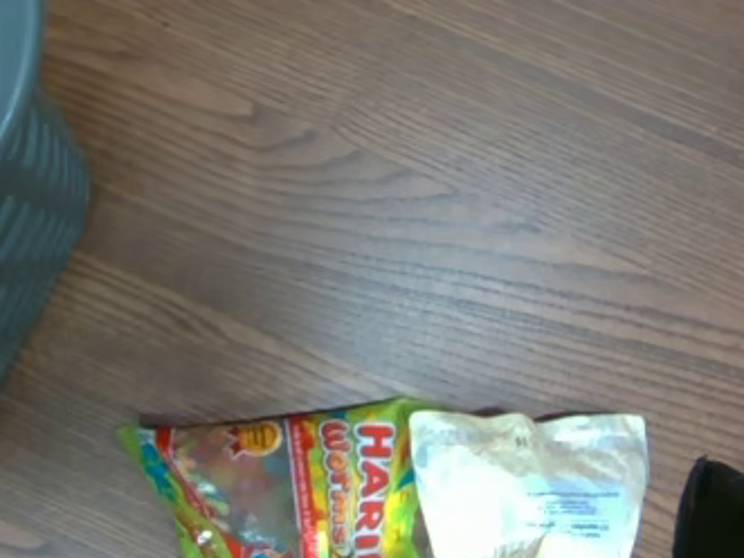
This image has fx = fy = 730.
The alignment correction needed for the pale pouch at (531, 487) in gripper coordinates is 5.0 inches to the right and 8.3 inches down.
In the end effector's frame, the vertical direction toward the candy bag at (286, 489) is down.
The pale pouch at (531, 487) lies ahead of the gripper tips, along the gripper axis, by 8.5 inches.
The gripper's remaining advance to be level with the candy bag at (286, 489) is 8.8 inches.
